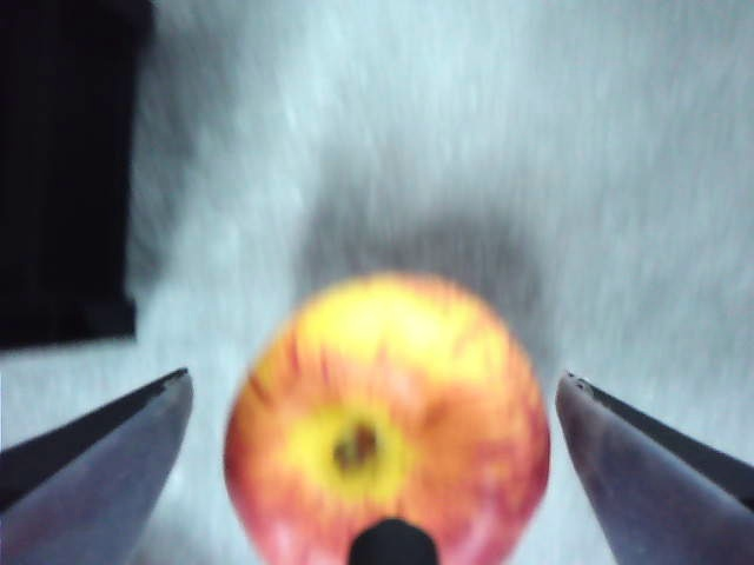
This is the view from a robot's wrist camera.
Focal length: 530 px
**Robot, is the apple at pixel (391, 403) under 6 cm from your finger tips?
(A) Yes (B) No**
A

